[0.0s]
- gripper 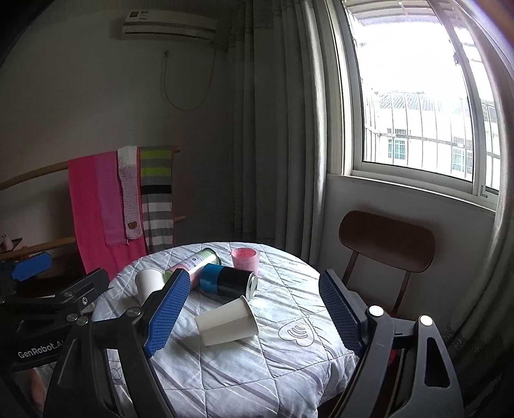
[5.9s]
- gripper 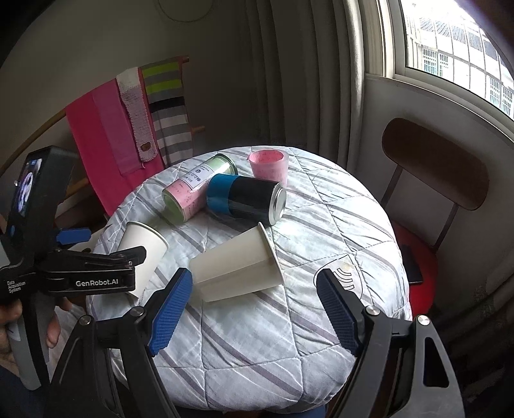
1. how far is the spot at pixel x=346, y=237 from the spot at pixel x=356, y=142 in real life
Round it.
67 cm
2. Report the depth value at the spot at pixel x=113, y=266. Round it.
12 cm
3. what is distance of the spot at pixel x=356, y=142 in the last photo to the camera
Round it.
73 cm
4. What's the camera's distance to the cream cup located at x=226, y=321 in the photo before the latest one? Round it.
27 cm
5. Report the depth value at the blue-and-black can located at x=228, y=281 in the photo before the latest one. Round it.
39 cm
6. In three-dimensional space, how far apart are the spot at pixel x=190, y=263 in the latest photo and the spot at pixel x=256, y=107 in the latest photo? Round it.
151 cm
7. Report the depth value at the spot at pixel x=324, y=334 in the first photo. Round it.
29 cm
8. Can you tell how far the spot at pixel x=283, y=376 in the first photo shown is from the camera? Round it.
22 cm
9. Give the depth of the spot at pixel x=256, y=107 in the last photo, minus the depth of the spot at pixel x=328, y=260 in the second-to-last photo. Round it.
38 cm
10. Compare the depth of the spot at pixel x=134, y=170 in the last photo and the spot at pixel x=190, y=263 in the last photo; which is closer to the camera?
The spot at pixel x=190, y=263 in the last photo
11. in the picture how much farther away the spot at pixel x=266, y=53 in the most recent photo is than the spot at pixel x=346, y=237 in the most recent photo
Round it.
56 cm
